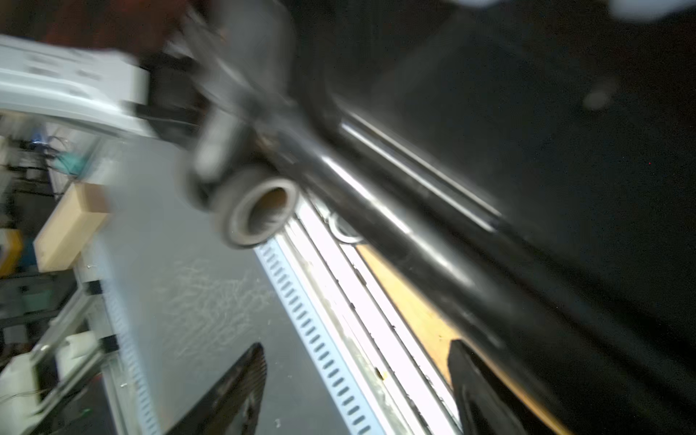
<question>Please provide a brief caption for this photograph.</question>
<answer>A blurred, tilted view from a gripper shows a dark glossy tube above a grey surface and pale metal rails.</answer>
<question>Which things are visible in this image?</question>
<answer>In view are a dark glossy tube, a ring-ended cylindrical part, pale metal rails, a grey panel, a pale tan block and two black gripper fingertips.</answer>
<question>quick check: the metal rail seen at [320, 301] left or right of the tool tip</question>
<answer>left</answer>
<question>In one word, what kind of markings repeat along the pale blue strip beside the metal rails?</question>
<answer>Dashes</answer>
